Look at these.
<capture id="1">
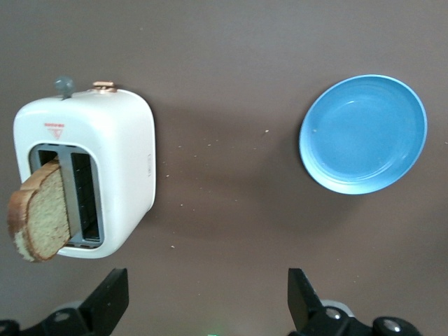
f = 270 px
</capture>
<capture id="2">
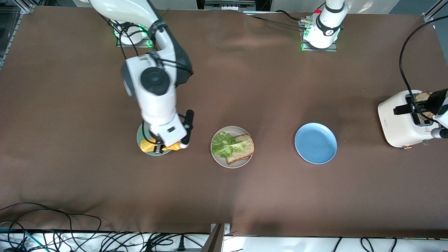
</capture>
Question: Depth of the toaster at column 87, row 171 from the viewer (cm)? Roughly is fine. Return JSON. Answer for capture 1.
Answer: {"value_cm": 36}

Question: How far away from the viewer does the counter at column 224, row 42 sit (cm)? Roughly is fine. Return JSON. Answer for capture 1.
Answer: {"value_cm": 42}

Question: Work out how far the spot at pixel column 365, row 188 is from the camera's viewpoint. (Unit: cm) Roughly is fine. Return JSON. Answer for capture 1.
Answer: {"value_cm": 47}

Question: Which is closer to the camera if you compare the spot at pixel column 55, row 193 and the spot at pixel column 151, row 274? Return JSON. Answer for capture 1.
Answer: {"value": "spot at pixel column 55, row 193"}

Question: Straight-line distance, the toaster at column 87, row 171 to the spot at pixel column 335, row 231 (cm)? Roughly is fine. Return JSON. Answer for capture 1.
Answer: {"value_cm": 45}

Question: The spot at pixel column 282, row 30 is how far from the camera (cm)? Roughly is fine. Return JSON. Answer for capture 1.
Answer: {"value_cm": 41}

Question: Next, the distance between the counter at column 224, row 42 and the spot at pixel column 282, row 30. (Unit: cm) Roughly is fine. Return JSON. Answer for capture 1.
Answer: {"value_cm": 9}

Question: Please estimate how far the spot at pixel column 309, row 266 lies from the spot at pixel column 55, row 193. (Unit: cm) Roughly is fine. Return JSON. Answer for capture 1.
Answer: {"value_cm": 48}

